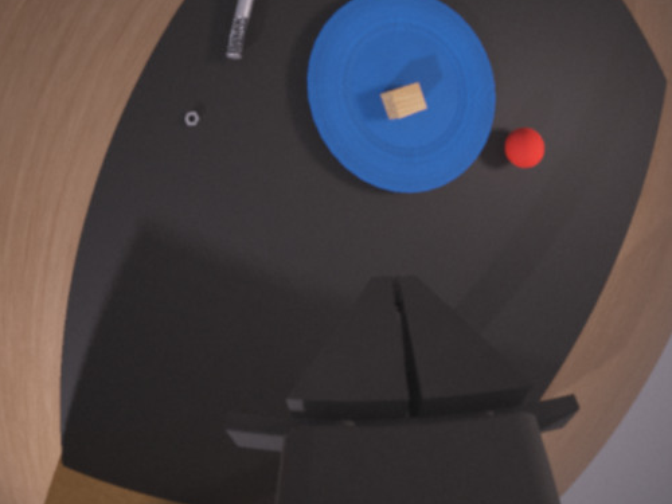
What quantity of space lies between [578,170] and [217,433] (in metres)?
0.74

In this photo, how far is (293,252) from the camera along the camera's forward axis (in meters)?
0.40

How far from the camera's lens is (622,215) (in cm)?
57.8

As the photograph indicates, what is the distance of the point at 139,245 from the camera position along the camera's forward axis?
34.7 centimetres

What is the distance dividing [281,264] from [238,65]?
9.02 inches

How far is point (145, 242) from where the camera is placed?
348 mm

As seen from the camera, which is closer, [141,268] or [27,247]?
[141,268]

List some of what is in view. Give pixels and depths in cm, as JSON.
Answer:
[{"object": "ball", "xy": [524, 147], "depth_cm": 38.8}, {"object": "bolt", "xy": [243, 8], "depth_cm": 27.9}, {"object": "plate", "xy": [389, 59], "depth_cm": 35.2}, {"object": "block", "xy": [403, 101], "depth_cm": 34.4}]

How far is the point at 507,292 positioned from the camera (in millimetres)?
520

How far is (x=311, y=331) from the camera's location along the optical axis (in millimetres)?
438

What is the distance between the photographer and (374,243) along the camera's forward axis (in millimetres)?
424

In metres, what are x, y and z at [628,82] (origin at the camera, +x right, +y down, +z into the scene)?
(0.621, -0.352, 0.478)

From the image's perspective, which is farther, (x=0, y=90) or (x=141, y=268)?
(x=0, y=90)

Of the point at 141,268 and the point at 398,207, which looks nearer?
the point at 141,268

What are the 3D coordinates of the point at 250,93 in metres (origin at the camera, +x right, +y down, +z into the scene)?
(-0.093, -0.166, 0.331)

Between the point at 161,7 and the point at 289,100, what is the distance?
766 mm

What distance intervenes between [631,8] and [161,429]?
8.846 ft

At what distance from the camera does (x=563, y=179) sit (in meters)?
0.49
